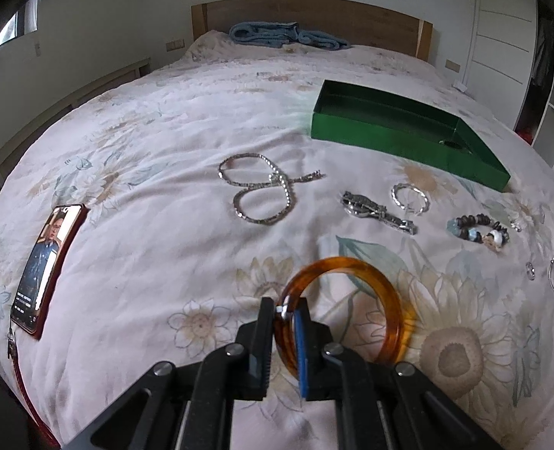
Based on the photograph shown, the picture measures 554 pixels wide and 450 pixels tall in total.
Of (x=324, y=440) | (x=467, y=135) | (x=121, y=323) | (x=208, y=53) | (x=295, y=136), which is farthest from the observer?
(x=208, y=53)

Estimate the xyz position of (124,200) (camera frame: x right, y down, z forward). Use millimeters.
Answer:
(-155, -28, 204)

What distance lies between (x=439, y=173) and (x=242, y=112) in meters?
0.293

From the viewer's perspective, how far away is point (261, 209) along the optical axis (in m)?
0.187

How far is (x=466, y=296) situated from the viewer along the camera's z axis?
125 mm

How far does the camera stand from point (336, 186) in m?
0.208

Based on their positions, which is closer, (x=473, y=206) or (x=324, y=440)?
(x=324, y=440)

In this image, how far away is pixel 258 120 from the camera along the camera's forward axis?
30.9cm

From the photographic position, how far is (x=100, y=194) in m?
0.216

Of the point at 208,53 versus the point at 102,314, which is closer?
the point at 102,314

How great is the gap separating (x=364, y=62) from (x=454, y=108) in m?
0.742

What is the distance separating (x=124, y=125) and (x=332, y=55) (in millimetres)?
1216

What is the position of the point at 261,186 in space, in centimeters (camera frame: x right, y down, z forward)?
(-1.4, -3.4, 20.7)

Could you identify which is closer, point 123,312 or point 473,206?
point 123,312

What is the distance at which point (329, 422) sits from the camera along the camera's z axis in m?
0.089

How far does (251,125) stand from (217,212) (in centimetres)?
17.0

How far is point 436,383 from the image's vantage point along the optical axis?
89mm

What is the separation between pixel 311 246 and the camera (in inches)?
6.46

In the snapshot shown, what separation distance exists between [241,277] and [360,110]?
355 mm

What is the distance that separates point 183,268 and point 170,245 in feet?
0.080

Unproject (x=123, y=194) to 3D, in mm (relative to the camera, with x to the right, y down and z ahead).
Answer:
(-162, -35, 209)

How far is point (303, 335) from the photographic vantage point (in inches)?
3.21

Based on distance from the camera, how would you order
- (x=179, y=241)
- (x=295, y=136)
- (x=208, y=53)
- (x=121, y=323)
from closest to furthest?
(x=121, y=323) < (x=179, y=241) < (x=295, y=136) < (x=208, y=53)
